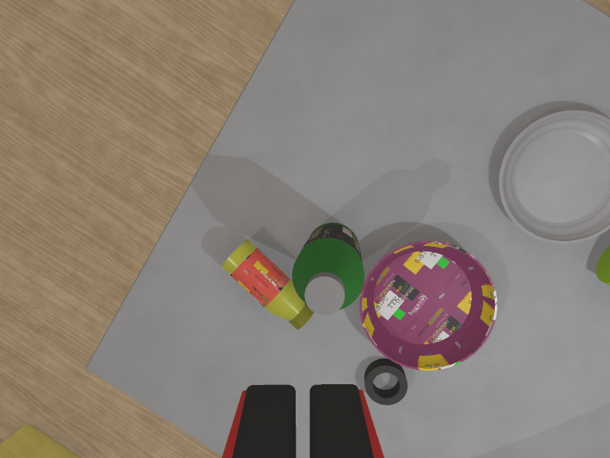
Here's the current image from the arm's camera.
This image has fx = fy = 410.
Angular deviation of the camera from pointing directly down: 10°
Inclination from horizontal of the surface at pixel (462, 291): 0°
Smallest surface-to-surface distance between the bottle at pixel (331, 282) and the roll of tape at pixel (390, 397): 0.116 m
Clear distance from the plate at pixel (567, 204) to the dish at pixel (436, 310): 0.059 m
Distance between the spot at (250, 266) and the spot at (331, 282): 0.175 m
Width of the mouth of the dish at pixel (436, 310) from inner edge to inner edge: 0.143 m
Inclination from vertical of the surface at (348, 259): 27°
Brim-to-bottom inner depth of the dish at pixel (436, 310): 0.031 m
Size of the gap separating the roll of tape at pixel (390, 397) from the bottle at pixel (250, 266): 0.099 m
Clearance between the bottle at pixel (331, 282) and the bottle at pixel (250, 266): 0.026 m
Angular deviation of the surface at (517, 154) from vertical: 60°
